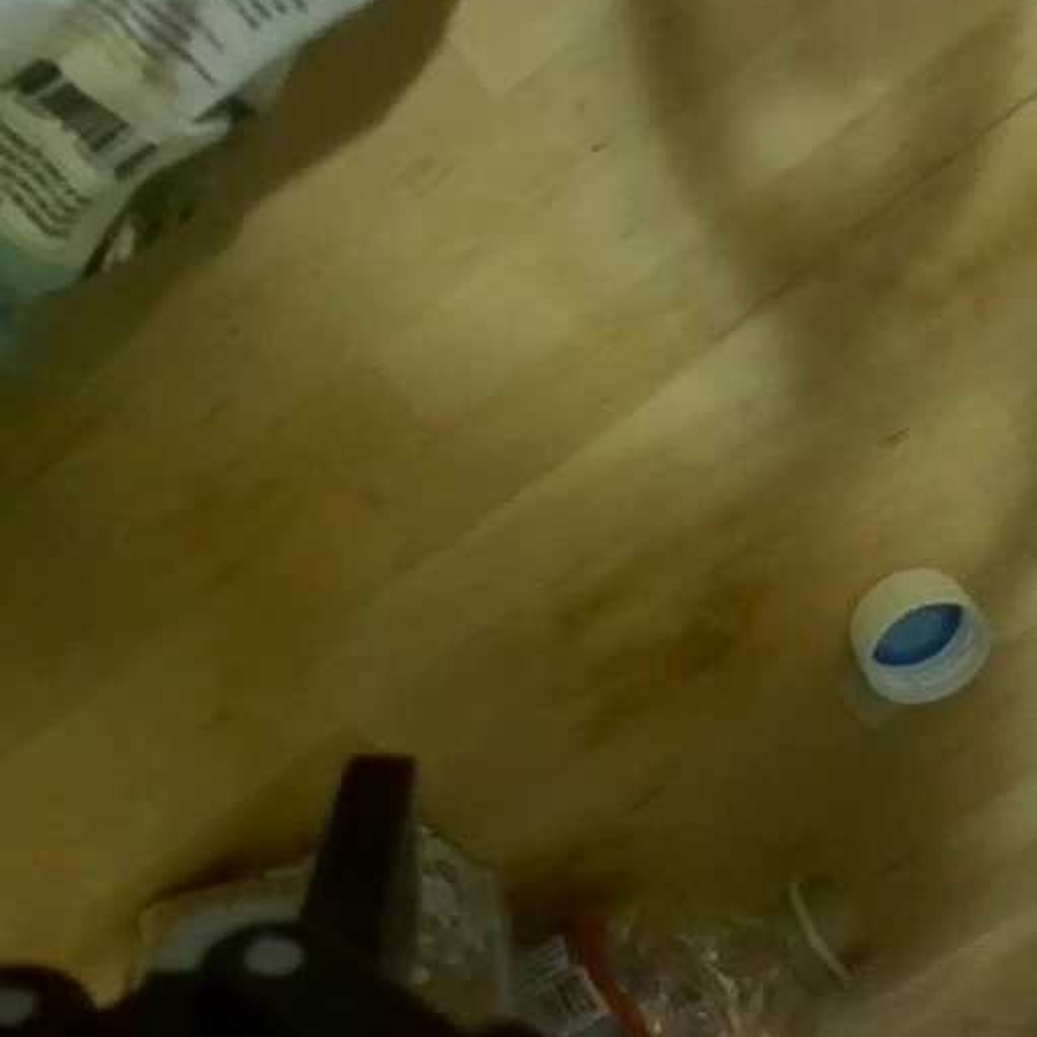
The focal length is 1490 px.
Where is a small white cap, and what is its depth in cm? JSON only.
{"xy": [920, 632], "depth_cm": 36.2}
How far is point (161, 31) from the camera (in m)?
0.203
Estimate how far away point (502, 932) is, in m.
0.366
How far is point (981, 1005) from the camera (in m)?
0.455
